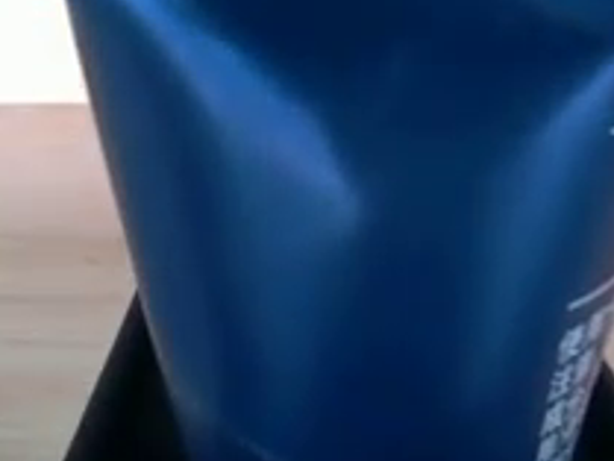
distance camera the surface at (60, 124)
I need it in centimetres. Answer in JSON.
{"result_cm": 46.7}

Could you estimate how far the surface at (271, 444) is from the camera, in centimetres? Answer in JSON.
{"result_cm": 6.2}

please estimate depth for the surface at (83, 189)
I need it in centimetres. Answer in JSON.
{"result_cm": 42.3}

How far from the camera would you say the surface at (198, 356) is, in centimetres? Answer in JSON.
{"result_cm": 6.0}

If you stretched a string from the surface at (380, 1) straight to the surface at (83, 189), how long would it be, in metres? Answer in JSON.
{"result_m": 0.390}

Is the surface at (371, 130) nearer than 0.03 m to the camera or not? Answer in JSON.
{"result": false}

